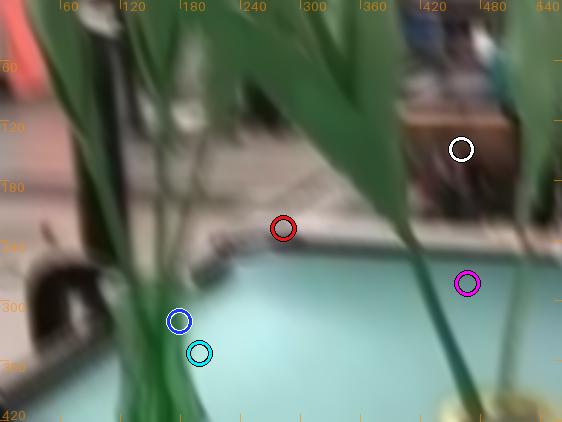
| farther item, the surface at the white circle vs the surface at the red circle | The surface at the white circle |
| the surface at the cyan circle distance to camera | 649 millimetres |
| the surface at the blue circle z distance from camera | 389 millimetres |
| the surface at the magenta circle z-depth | 742 millimetres |
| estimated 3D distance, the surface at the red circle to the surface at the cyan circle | 274 millimetres |
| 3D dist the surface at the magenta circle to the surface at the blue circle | 400 millimetres |
